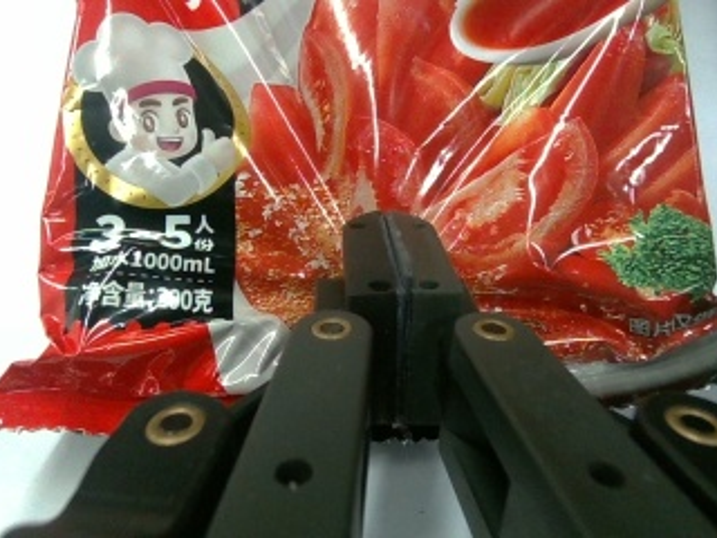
**Question:** Judge whether the foil at (382, 158) lies more than 70 mm away from the camera.
**Answer:** yes

**Question:** Give the depth of the spot at (63, 406) relative to the camera. (Unit: mm) Tell me briefly.
**Answer:** 92 mm, roughly.

**Question:** How far does the spot at (146, 366) sit from the foil at (382, 158) in mm? Tell me briefly.
**Answer:** 69 mm

**Question:** In this picture, how far from the camera is the spot at (294, 153) in mm? Answer in a sentence.
**Answer:** It's 113 mm away.

**Question:** Report the depth value at the spot at (583, 346). (Unit: mm) Tell me briefly.
**Answer:** About 100 mm from the camera.

